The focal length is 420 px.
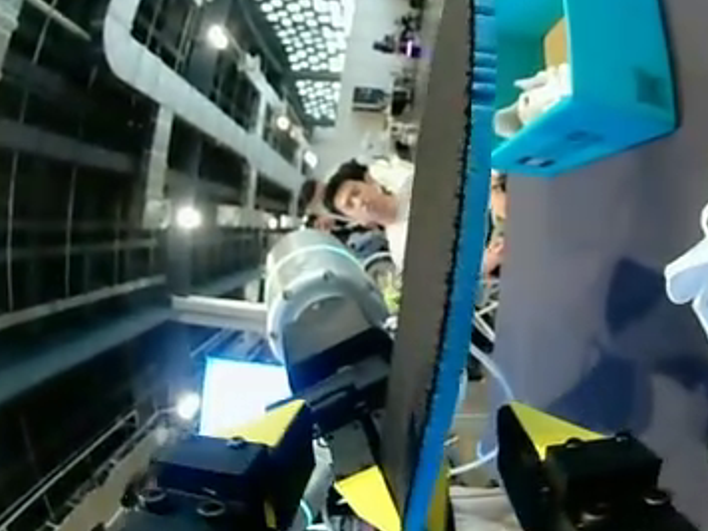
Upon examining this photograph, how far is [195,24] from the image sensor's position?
632.9 cm

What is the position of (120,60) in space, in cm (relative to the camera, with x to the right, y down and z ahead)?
(-347.2, -285.9, 483.7)

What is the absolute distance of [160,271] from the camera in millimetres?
7063

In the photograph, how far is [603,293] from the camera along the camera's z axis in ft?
1.61

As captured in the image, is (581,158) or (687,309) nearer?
(687,309)

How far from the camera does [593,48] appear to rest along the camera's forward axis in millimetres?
331

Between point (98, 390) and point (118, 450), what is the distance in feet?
4.00

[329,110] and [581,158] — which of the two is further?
[329,110]

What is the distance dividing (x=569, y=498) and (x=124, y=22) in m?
6.69

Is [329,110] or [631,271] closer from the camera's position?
[631,271]

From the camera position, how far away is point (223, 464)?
0.07 metres

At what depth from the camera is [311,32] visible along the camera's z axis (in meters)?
7.15

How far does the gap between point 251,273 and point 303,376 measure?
26.606 ft

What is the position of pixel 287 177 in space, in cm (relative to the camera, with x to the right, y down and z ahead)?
(-133.9, -171.4, 810.6)

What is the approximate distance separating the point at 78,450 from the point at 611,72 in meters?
7.09

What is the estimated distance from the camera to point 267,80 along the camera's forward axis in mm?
7775

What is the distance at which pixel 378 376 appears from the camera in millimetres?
220
